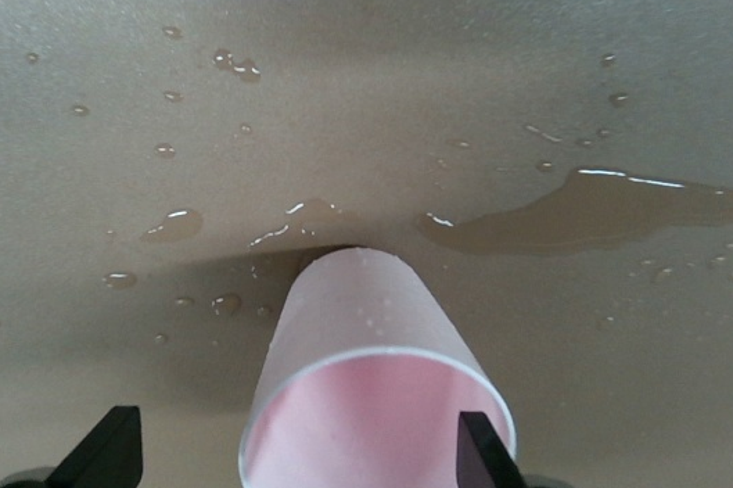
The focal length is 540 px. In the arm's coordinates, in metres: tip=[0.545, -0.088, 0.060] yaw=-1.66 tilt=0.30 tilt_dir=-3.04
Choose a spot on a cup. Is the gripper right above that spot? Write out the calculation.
Cup: pixel (347, 460)
Going straight down, the gripper lands at: (299, 324)
Gap right in the picture: about 0.015 m
Gap up in the picture: about -0.021 m
Picture right, in the arm's axes = (cos(yaw), sin(yaw)) = (cos(-1.66), sin(-1.66)) = (-0.089, -0.996)
Picture up, in the arm's axes = (-sin(yaw), cos(yaw)) = (0.996, -0.089)
Move = gap right * picture right + gap up * picture up = 0.015 * (-0.089, -0.996) + (-0.021) * (0.996, -0.089) = (-0.022, -0.013) m
Target = tip + move = (0.545, -0.088) + (-0.022, -0.013) = (0.523, -0.101) m
Distance to move = sqrt((-0.022)^2 + (-0.013)^2) = 0.026 m
Lined up (within 0.02 m)? 0.026 >= 0.02, so no
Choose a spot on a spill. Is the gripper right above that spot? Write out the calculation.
Spill: pixel (602, 207)
Going straight down, the gripper lands at: (299, 324)
Gap right in the picture: about 0.123 m
Gap up in the picture: about 0.048 m
Picture right, in the arm's axes = (cos(yaw), sin(yaw)) = (cos(-1.66), sin(-1.66)) = (-0.089, -0.996)
Picture up, in the arm's axes = (-sin(yaw), cos(yaw)) = (0.996, -0.089)
Move = gap right * picture right + gap up * picture up = 0.123 * (-0.089, -0.996) + 0.048 * (0.996, -0.089) = (0.037, -0.127) m
Target = tip + move = (0.545, -0.088) + (0.037, -0.127) = (0.582, -0.215) m
Distance to move = sqrt(0.037^2 + (-0.127)^2) = 0.132 m
Lined up (within 0.02 m)? 0.132 >= 0.02, so no
